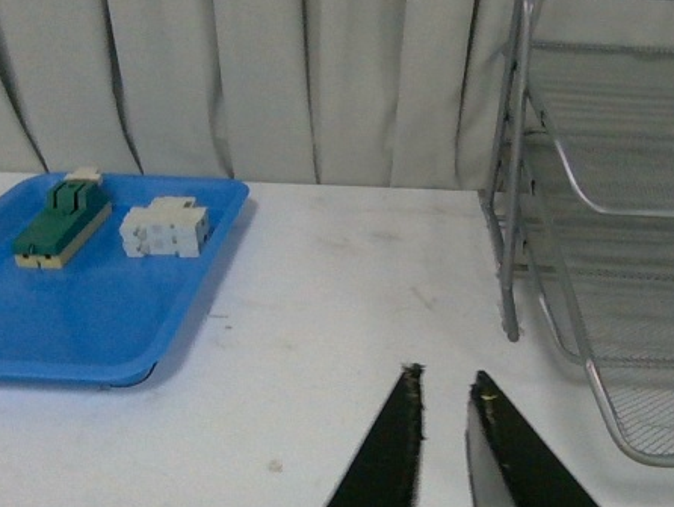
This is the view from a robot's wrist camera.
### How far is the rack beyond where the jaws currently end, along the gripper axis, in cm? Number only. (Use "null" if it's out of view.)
40.1

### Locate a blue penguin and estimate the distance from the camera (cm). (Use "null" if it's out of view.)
null

